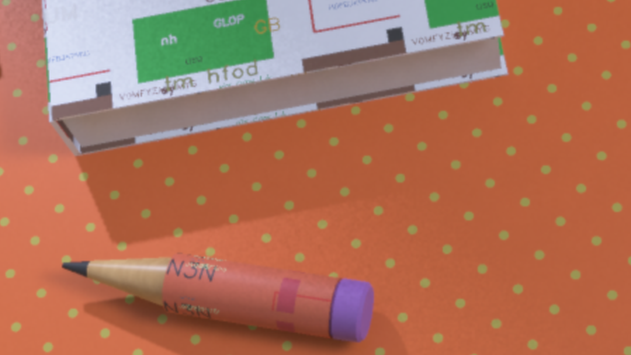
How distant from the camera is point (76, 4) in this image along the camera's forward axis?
46.0 cm

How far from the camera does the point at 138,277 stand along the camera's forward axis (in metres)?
0.44

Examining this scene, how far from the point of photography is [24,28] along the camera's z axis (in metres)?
0.49

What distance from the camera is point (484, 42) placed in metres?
0.44

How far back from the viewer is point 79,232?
1.505ft

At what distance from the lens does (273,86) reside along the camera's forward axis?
17.67 inches

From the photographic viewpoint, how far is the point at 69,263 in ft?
1.46

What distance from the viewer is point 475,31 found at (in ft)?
1.43

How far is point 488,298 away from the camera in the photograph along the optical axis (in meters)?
0.43
